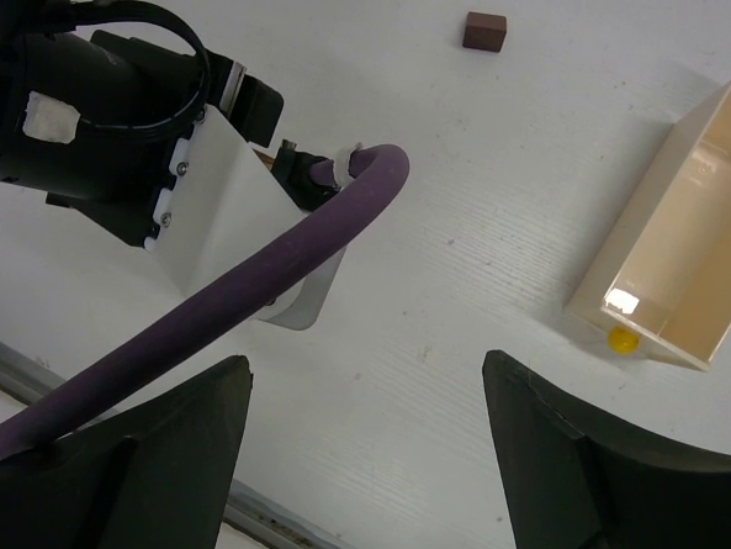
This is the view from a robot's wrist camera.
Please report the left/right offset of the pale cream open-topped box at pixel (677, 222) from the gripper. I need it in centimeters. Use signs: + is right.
+22.2
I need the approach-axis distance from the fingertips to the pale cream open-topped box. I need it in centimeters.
18.9
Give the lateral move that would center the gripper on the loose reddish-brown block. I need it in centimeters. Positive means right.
+8.1
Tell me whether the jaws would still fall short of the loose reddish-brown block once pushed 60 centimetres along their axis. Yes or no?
No
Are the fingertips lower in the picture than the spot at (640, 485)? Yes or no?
No
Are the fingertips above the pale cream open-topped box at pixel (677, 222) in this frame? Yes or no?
No
